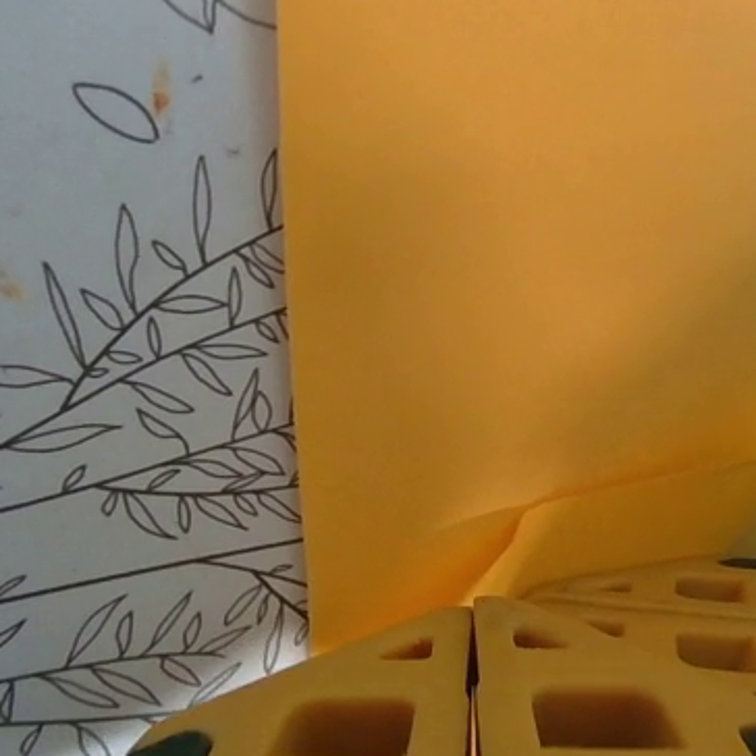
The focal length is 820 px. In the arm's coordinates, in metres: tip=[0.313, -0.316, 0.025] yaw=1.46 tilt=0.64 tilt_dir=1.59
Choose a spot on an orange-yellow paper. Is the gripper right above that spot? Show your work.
Orange-yellow paper: at (570, 55)
Spot straight below the gripper: (411, 584)
Gap right in the picture ≈ 0.024 m
Gap up in the picture ≈ 0.062 m
Picture right, in the arm's axes = (cos(yaw), sin(yaw)) = (cos(1.46), sin(1.46)) = (0.111, 0.994)
Picture up, in the arm's axes = (-sin(yaw), cos(yaw)) = (-0.994, 0.111)
Move = gap right × picture right + gap up × picture up = 0.024 × (0.111, 0.994) + 0.062 × (-0.994, 0.111) = (-0.059, 0.031) m
New position = tip + move = (0.313, -0.316) + (-0.059, 0.031) = (0.254, -0.285) m
Length of the move = √((-0.059)² + 0.031²) = 0.067 m
Lined up (within 0.02 m)? 0.067 ≥ 0.02, so no
